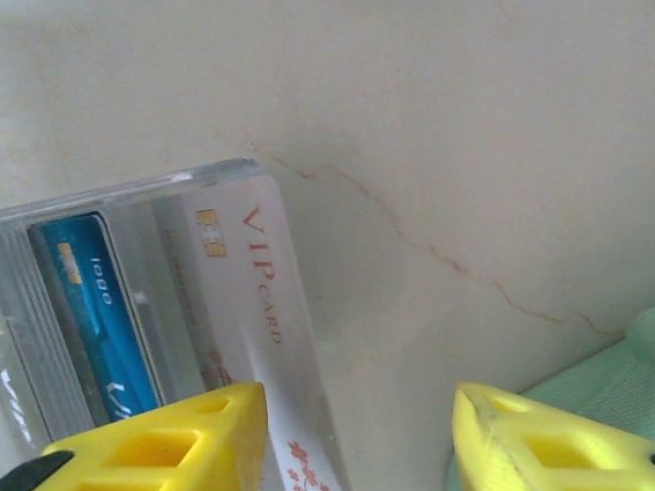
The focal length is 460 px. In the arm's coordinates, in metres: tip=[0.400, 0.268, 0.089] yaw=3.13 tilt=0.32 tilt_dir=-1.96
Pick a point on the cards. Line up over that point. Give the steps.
Cards: pixel (109, 300)
Spot straight below the gripper: (336, 303)
Gap right in the image ≈ -0.057 m
Gap up in the image ≈ 0.018 m
Image right, in the arm's axes = (cos(yaw), sin(yaw)) = (cos(3.13), sin(3.13)) = (-1.000, 0.012)
Image up, in the arm's axes = (-sin(yaw), cos(yaw)) = (-0.012, -1.000)
Move = gap right × image right + gap up × image up = -0.057 × (-1.000, 0.012) + 0.018 × (-0.012, -1.000) = (0.057, -0.019) m
New position = tip + move = (0.400, 0.268) + (0.057, -0.019) = (0.457, 0.249) m
Distance to move = √(0.057² + (-0.019)²) = 0.060 m
Lined up already (within 0.02 m)? 0.060 ≥ 0.02, so no
